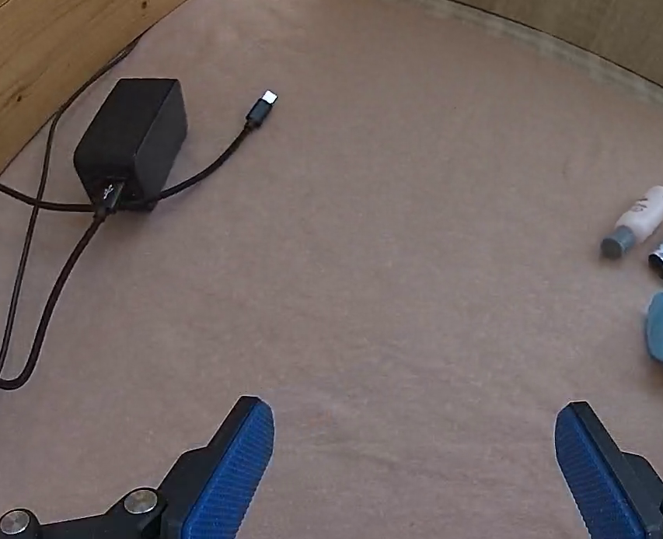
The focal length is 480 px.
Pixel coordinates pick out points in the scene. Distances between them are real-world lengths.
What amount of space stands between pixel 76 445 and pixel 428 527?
0.500ft

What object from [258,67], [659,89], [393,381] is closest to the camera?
[393,381]

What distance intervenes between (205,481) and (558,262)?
0.714ft

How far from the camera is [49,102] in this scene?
0.268m

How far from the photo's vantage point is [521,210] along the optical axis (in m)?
0.255

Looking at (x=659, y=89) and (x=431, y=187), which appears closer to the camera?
(x=431, y=187)

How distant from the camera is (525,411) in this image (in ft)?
0.637

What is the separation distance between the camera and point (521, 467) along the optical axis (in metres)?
0.180

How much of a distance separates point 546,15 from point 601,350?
0.321 m

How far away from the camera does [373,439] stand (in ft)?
0.614

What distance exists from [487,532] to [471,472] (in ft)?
0.089

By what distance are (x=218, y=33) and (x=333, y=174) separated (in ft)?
0.571

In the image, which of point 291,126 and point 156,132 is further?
point 291,126

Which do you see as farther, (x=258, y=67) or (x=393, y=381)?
(x=258, y=67)

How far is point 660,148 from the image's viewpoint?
0.302 metres

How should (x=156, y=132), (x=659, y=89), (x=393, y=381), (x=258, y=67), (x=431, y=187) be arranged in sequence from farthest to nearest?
(x=659, y=89)
(x=258, y=67)
(x=431, y=187)
(x=156, y=132)
(x=393, y=381)

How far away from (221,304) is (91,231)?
0.071 m

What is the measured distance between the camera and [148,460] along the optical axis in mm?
178

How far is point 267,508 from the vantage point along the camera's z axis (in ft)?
0.561

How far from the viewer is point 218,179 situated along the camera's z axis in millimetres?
254

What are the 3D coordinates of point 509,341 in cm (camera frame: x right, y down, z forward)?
(8.3, 3.4, 21.2)

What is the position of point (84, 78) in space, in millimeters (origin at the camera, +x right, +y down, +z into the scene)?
(-182, -133, 291)

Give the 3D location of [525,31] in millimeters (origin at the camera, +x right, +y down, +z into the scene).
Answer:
(169, -220, 372)
